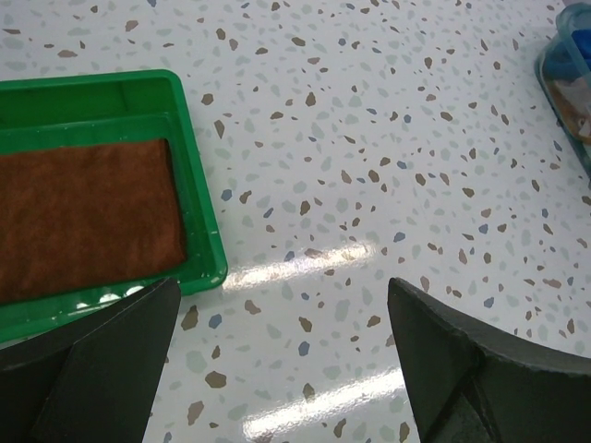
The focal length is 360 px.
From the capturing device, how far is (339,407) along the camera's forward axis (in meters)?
0.38

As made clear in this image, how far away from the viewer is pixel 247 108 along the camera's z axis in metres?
0.47

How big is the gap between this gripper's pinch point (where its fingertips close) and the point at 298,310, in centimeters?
26.4

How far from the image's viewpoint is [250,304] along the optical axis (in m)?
0.39

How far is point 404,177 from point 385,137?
6.4 centimetres

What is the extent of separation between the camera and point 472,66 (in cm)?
60.5

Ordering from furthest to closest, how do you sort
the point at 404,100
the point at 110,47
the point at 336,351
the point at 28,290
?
the point at 404,100
the point at 110,47
the point at 336,351
the point at 28,290

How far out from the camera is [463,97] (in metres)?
0.58

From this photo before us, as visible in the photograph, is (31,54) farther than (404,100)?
No

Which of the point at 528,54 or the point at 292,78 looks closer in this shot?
the point at 292,78

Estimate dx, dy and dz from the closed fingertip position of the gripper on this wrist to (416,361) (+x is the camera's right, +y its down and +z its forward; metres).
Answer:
(0.044, 0.019, -0.036)

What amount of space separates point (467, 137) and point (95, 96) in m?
0.51

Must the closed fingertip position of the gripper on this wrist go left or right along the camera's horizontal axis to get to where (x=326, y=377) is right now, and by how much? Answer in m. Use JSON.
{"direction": "right", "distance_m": 0.035}

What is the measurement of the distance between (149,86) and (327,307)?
316 mm

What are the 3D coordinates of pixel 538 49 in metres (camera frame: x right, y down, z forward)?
(0.444, -0.328, 0.666)

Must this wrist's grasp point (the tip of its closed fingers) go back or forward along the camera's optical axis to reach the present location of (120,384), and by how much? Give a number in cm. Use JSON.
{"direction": "back", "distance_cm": 5.0}

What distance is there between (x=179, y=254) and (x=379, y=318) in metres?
0.24

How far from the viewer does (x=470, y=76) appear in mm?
596

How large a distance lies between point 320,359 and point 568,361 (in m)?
0.35

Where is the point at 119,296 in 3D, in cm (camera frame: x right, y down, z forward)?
(-18.4, 7.3, 36.1)

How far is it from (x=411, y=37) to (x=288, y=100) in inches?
10.39

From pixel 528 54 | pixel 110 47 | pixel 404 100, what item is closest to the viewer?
pixel 110 47

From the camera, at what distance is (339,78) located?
52.5cm

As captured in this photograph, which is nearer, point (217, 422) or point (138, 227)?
point (217, 422)

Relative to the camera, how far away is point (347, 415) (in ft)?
1.24

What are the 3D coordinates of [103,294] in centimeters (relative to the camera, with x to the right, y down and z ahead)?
(-19.8, 7.1, 35.8)

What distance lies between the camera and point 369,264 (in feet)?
1.45
